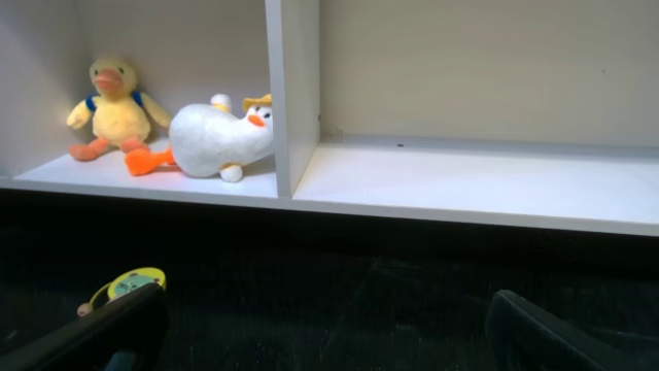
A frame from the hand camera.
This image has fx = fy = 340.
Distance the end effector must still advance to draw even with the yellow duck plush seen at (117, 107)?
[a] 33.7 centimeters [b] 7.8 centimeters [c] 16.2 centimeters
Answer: [a] 33.7 centimeters
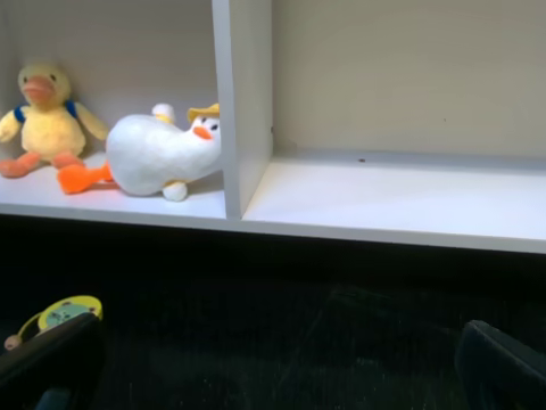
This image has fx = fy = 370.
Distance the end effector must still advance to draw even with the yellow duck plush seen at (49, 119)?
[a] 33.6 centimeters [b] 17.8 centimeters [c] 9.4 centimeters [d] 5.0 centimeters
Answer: [a] 33.6 centimeters
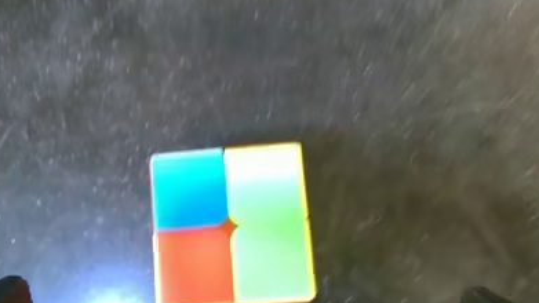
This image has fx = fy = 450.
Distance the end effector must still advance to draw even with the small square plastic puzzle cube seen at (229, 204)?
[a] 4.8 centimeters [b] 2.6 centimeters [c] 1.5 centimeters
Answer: [a] 4.8 centimeters
